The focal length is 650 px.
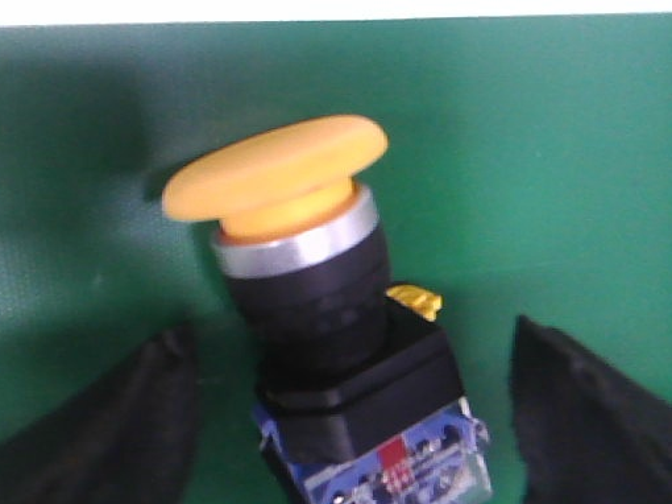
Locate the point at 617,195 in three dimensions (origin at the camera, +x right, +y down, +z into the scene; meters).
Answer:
(0.070, -0.014, 0.160)

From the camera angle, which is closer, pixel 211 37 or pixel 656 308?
pixel 211 37

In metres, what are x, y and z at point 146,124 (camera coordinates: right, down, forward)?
(-0.033, -0.022, 0.114)

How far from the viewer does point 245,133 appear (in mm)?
120

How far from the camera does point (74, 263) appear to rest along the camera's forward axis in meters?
0.114

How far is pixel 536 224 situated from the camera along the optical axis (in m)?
0.151

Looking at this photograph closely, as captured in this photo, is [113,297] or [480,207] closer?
[113,297]

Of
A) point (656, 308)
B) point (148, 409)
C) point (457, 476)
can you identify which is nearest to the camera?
point (148, 409)

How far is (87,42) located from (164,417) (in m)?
0.064

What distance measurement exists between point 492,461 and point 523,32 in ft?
0.333

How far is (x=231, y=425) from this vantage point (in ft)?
0.429

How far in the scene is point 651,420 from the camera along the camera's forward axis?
8.3 cm

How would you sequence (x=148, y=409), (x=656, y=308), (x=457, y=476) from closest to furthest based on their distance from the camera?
(x=148, y=409) → (x=457, y=476) → (x=656, y=308)

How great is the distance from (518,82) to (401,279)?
5.1cm

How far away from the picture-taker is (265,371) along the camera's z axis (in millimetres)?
122

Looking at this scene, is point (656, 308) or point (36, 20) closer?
point (36, 20)

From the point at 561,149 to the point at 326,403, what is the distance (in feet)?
0.272

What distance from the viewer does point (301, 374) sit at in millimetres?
117

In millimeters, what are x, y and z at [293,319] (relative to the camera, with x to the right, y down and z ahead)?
(-7, 11, 111)

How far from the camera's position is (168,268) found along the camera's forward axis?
0.394ft

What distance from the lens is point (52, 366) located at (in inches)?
4.56

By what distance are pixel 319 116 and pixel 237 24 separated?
22 mm

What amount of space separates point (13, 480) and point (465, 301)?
0.101 meters
